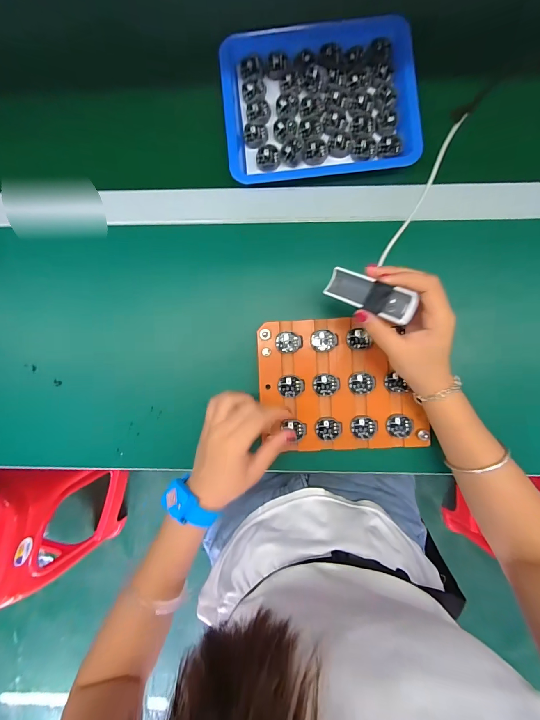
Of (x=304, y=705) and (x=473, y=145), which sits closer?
(x=304, y=705)

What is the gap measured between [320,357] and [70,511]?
1123 mm

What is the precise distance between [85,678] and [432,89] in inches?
78.78

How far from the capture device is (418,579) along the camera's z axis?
386 mm

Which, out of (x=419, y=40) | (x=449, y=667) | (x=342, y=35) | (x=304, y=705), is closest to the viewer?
(x=304, y=705)

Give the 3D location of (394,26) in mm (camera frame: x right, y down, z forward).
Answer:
(140, -374, 368)

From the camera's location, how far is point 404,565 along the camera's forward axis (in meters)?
0.380

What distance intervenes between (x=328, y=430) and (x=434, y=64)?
169.8 centimetres

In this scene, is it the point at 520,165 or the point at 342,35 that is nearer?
the point at 342,35

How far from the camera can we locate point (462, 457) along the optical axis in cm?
33.3

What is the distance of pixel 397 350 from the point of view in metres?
0.308

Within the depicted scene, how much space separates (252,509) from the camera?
45.2 cm

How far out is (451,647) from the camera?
8.29 inches

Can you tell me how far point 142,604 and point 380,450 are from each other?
28.5 cm

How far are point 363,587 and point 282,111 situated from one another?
51.5 cm

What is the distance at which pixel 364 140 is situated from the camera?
0.383 m

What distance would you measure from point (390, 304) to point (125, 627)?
38.6 cm

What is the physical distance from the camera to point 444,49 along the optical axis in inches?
51.18

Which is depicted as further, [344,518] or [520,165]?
[520,165]

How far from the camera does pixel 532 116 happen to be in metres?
1.395

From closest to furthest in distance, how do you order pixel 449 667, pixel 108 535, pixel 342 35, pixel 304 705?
pixel 304 705 → pixel 449 667 → pixel 342 35 → pixel 108 535

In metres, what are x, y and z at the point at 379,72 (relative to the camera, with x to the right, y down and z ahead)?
(0.127, -0.332, 0.379)

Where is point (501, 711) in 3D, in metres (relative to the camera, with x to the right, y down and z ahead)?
(0.126, 0.191, 0.179)
